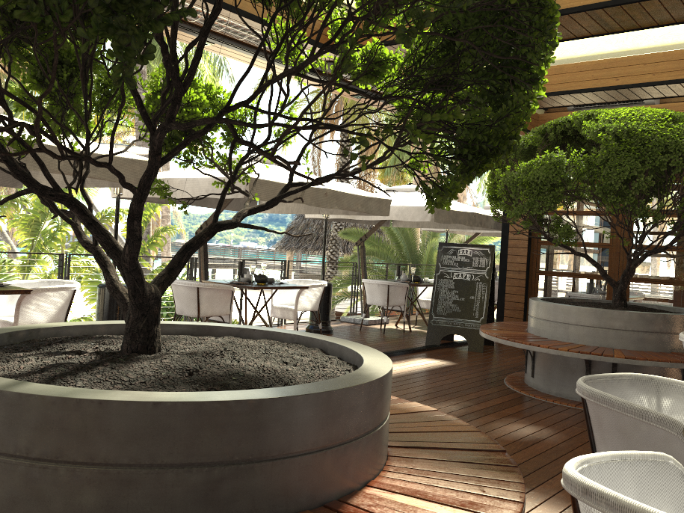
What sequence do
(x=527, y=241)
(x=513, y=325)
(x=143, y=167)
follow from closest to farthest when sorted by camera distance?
(x=143, y=167) < (x=513, y=325) < (x=527, y=241)

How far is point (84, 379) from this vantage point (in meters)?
1.96

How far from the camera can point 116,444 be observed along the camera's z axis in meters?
1.65

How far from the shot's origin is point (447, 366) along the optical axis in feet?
24.0

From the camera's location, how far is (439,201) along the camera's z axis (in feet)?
6.57

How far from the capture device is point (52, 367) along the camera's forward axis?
206 cm

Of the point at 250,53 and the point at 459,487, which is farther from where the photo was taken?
the point at 250,53

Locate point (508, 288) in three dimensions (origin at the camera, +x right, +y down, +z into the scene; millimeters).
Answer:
(2526, 481, 10035)

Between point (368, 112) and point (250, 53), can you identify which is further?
point (250, 53)

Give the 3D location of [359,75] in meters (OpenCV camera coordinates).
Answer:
(0.09, -0.86, 3.14)

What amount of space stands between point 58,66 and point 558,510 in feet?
10.8

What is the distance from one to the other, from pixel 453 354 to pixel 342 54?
5583 millimetres

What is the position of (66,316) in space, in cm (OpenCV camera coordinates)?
(-245, 53, 592)

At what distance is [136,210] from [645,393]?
224cm

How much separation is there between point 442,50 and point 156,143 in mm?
1176

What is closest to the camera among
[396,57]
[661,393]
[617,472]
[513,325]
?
[617,472]

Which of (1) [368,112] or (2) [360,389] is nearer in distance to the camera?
(2) [360,389]

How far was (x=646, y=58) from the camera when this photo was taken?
6.33 meters

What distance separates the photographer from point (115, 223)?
691cm

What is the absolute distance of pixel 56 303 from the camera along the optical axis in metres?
5.80

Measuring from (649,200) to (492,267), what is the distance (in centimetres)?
225

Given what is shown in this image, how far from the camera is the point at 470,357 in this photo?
8.05 metres

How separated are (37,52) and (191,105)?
2.56 ft
